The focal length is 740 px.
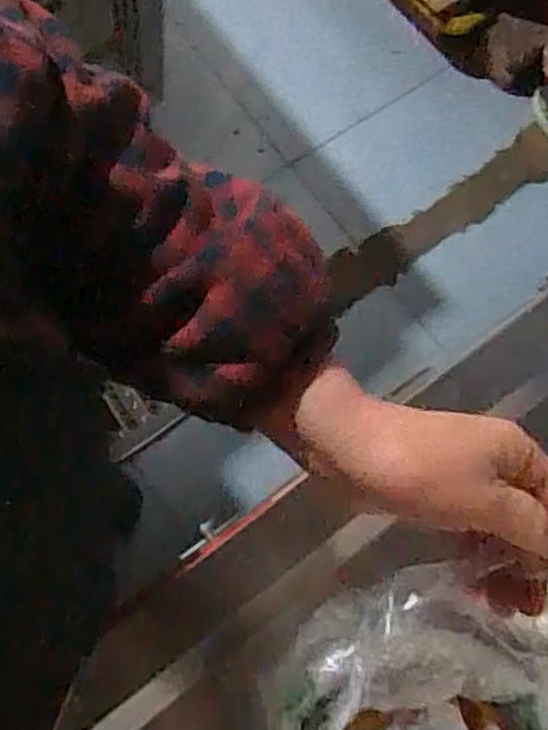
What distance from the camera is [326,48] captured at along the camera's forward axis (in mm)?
1575

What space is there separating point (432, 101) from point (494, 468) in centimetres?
135.3

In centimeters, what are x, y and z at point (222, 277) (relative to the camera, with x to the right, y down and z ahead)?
(-2.2, -3.8, 30.9)

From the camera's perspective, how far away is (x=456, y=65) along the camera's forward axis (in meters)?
1.536

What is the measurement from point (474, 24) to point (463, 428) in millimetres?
1384

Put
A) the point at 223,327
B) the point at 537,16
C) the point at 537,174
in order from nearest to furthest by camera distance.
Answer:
the point at 223,327, the point at 537,16, the point at 537,174

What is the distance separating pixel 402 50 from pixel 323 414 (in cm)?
142.9

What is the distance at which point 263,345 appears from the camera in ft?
1.040

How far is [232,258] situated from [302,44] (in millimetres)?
1430

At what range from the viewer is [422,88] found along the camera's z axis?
151.3 centimetres

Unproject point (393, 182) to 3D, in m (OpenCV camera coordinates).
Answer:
(0.245, -0.385, 1.524)

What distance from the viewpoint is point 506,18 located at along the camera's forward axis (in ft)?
4.734

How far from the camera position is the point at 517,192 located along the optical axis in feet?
5.142

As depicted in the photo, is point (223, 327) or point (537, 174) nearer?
point (223, 327)

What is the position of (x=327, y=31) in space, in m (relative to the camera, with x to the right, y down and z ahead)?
(0.122, -0.753, 1.583)

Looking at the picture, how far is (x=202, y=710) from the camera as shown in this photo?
0.547 meters

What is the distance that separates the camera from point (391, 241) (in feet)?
5.005

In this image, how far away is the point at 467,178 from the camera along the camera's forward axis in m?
1.565

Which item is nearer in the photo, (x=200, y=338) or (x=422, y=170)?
(x=200, y=338)

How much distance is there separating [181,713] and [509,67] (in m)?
1.404

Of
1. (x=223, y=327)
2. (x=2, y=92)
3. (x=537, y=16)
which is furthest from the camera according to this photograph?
(x=537, y=16)

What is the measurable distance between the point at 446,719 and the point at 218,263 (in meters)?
0.252
